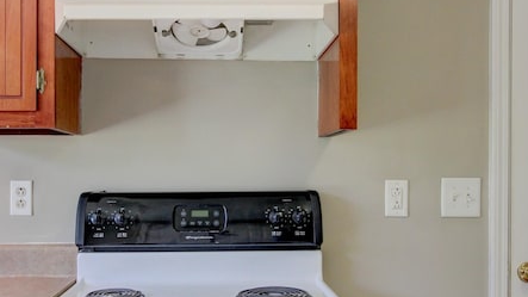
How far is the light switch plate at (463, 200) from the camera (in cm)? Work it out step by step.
Edge pixels: (440, 197), (481, 197)
Physical size ≈ 13.6 cm
Apparent size = 481 - 440 = 41 px
Focal length ≈ 450 px
Depth = focal length × physical size / apparent size = 450 × 13.6 / 41 = 149.3 cm
